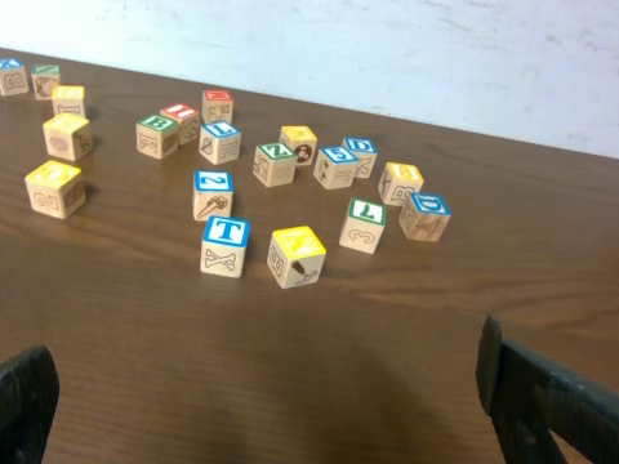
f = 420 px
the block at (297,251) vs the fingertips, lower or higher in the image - higher
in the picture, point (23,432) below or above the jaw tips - below
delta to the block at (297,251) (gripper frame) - 2.2 centimeters right, 6.0 centimeters down, 18.0 centimeters forward
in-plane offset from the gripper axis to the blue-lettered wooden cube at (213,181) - 4.1 centimeters left, 3.2 centimeters down
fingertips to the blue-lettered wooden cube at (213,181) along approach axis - 24.7 centimeters
